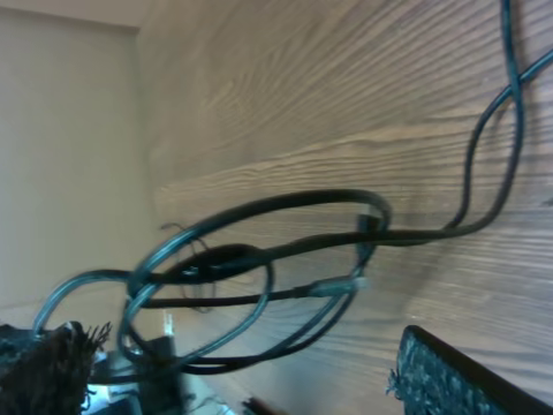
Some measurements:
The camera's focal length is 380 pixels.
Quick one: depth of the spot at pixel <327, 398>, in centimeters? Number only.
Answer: 43.5
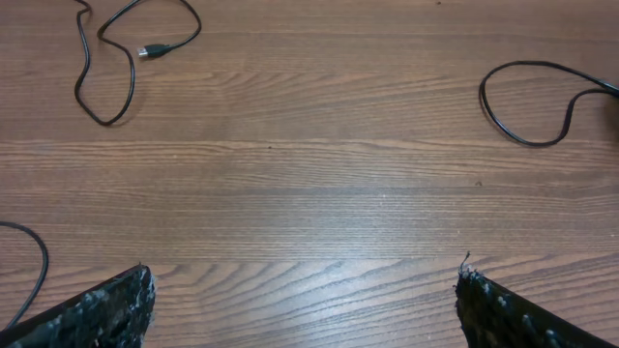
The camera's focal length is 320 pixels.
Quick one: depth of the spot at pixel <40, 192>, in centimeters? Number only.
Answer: 37.4
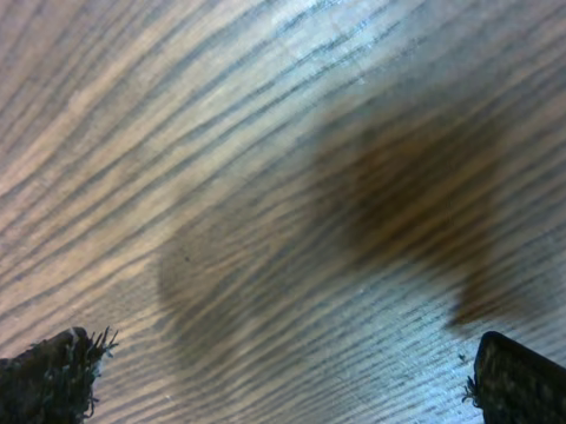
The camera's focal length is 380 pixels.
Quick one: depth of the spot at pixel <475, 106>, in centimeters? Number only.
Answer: 9.4
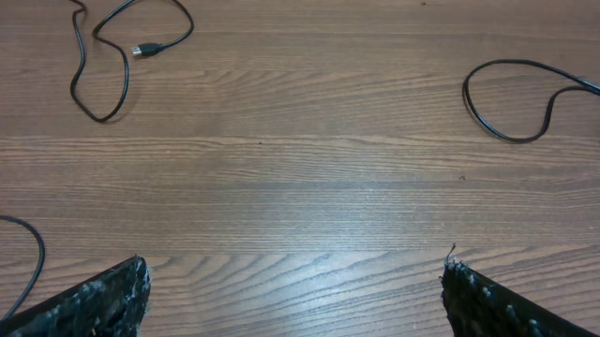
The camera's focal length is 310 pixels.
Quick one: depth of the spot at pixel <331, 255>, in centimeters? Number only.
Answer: 35.7
